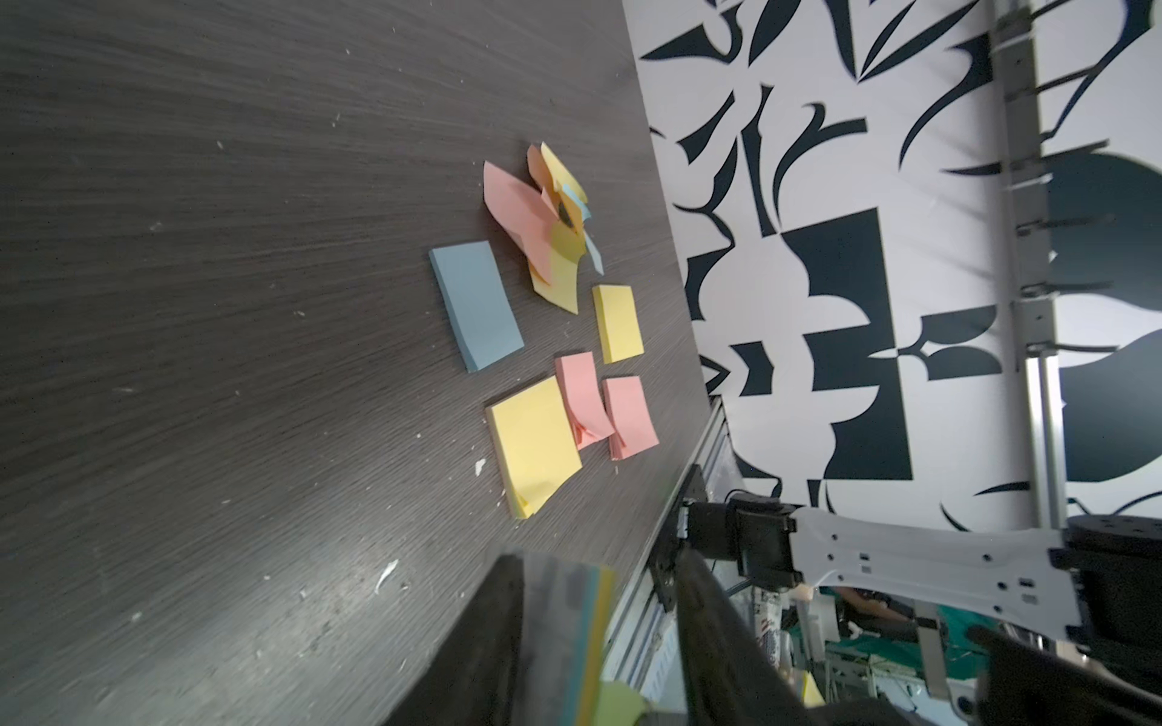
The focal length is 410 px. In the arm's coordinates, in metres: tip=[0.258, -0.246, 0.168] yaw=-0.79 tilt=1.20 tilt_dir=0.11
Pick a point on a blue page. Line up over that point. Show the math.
Blue page: at (482, 319)
Going straight down, the gripper lands at: (287, 549)
Gap right in the image: about 0.083 m
Gap up in the image: about 0.128 m
Image right, in the arm's axes = (cos(yaw), sin(yaw)) = (cos(-0.79), sin(-0.79)) = (0.704, -0.710)
Image up, in the arm's axes = (-sin(yaw), cos(yaw)) = (0.710, 0.704)
Move = gap right * image right + gap up * image up = 0.083 * (0.704, -0.710) + 0.128 * (0.710, 0.704) = (0.149, 0.031) m
New position = tip + move = (0.258, -0.246) + (0.149, 0.031) = (0.407, -0.215) m
Length of the move = sqrt(0.149^2 + 0.031^2) = 0.152 m
Lined up to begin with (within 0.02 m)? 0.152 >= 0.02, so no
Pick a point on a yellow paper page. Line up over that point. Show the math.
Yellow paper page: at (538, 457)
Going straight down, the gripper lands at: (287, 549)
Gap right in the image: about 0.151 m
Gap up in the image: about 0.049 m
Image right, in the arm's axes = (cos(yaw), sin(yaw)) = (cos(-0.79), sin(-0.79)) = (0.704, -0.710)
Image up, in the arm's axes = (-sin(yaw), cos(yaw)) = (0.710, 0.704)
Move = gap right * image right + gap up * image up = 0.151 * (0.704, -0.710) + 0.049 * (0.710, 0.704) = (0.141, -0.073) m
New position = tip + move = (0.258, -0.246) + (0.141, -0.073) = (0.399, -0.319) m
Length of the move = sqrt(0.141^2 + (-0.073)^2) = 0.159 m
Lined up to begin with (within 0.02 m)? 0.159 >= 0.02, so no
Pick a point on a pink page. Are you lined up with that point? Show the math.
Pink page: at (590, 425)
Going straight down, the gripper lands at: (287, 549)
Gap right in the image: about 0.217 m
Gap up in the image: about 0.082 m
Image right, in the arm's axes = (cos(yaw), sin(yaw)) = (cos(-0.79), sin(-0.79)) = (0.704, -0.710)
Image up, in the arm's axes = (-sin(yaw), cos(yaw)) = (0.710, 0.704)
Move = gap right * image right + gap up * image up = 0.217 * (0.704, -0.710) + 0.082 * (0.710, 0.704) = (0.211, -0.096) m
New position = tip + move = (0.258, -0.246) + (0.211, -0.096) = (0.469, -0.342) m
Length of the move = sqrt(0.211^2 + (-0.096)^2) = 0.232 m
Lined up (within 0.02 m)? 0.232 >= 0.02, so no
